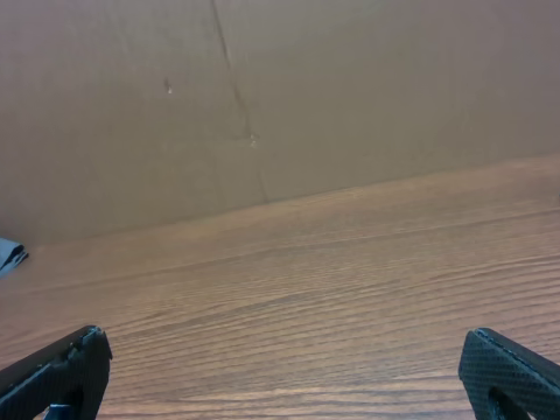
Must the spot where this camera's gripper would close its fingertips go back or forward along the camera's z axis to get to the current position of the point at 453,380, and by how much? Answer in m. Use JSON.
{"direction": "forward", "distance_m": 0.182}

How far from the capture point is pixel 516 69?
0.521 metres

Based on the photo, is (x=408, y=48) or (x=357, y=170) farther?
(x=357, y=170)

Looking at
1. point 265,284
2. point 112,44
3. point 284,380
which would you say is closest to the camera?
point 284,380

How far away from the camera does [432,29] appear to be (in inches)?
19.94

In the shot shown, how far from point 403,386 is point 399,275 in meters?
0.137

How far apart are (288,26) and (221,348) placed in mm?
422

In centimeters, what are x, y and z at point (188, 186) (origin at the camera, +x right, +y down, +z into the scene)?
(-15.5, -4.1, 64.6)

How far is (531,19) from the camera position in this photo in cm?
49.1

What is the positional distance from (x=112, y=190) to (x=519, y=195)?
627 millimetres

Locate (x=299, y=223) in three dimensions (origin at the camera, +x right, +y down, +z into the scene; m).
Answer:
(0.029, 0.020, 0.564)

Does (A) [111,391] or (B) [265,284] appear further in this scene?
(B) [265,284]

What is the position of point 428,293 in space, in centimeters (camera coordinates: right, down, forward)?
(14.5, 8.1, 36.5)

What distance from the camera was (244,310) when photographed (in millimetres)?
410

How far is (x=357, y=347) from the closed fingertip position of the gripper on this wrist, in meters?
0.257

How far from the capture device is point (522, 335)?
29.6 cm

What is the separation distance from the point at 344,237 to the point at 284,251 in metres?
0.082

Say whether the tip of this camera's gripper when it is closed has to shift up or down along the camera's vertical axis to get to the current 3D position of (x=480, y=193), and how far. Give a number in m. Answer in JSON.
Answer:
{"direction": "up", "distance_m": 0.058}

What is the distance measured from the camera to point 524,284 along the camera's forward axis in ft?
1.127

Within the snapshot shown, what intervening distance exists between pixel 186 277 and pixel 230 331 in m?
0.143

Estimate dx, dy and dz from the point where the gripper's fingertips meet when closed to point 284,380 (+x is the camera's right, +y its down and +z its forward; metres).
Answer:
(0.002, 0.108, 0.221)

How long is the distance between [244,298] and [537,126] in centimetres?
49.5

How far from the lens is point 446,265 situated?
39.5cm

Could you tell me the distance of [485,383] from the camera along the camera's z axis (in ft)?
0.277

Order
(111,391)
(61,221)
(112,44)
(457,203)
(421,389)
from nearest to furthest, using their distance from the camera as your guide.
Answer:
(421,389) < (111,391) < (457,203) < (112,44) < (61,221)

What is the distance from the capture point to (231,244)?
0.555 metres

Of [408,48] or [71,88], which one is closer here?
[408,48]
